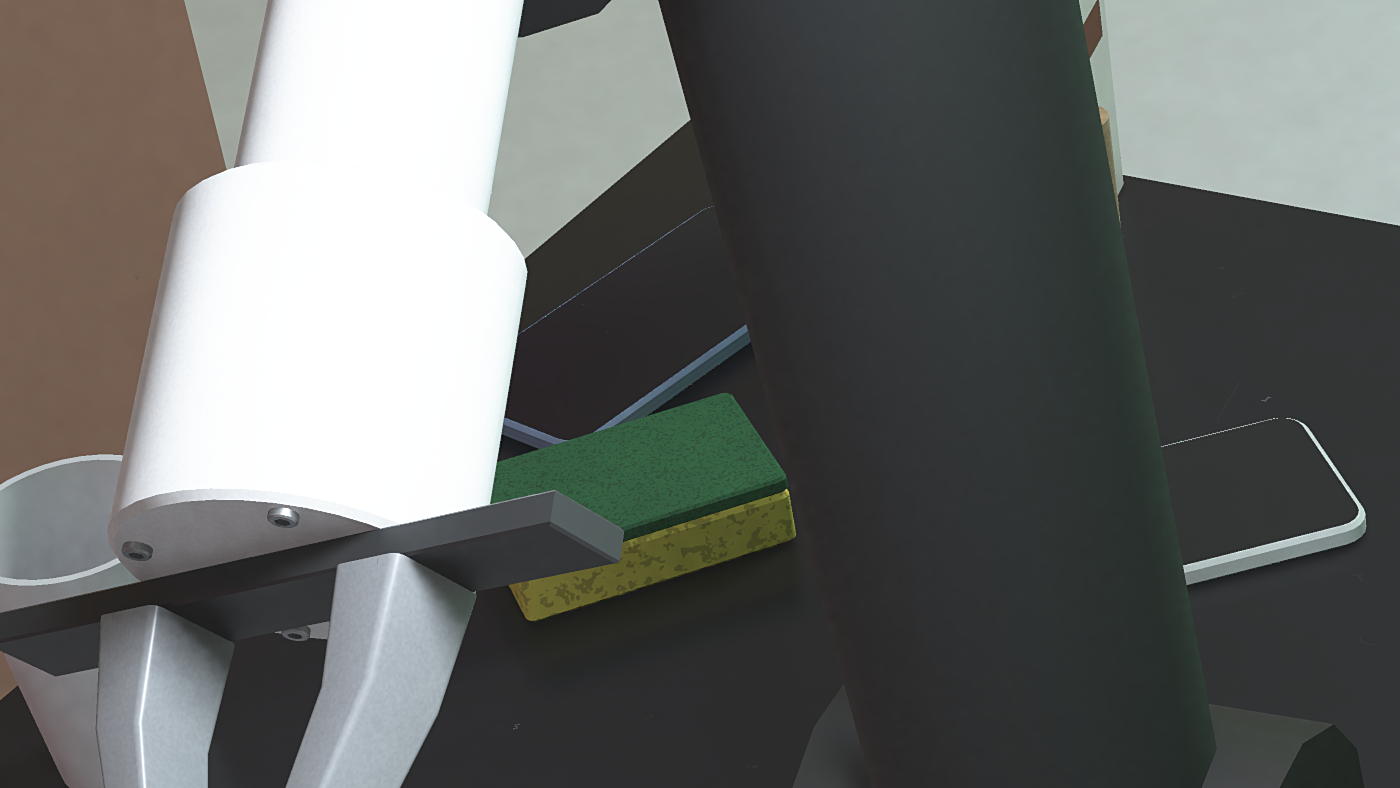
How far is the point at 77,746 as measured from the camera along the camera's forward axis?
120.9cm

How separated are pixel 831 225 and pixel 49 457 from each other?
1.05 meters

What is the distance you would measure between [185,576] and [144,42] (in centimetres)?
114.9

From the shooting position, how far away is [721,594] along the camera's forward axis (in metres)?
1.27

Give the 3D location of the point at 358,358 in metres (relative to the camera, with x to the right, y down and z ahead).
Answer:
(-0.054, -0.006, 0.595)

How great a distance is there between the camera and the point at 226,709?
125.6 centimetres

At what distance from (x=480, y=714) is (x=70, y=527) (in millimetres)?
148

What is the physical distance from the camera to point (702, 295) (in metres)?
1.42

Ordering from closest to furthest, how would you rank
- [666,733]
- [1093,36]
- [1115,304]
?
[1115,304], [666,733], [1093,36]

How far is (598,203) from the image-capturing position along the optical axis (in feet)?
4.96

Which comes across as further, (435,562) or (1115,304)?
(1115,304)

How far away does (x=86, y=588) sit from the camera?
1166mm

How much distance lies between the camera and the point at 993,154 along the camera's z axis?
736mm

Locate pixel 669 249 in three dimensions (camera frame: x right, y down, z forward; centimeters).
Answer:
(-1.2, -5.6, 145.4)

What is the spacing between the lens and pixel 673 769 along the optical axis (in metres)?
1.19

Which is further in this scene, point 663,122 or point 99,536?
point 663,122

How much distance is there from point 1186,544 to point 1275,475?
0.05 meters
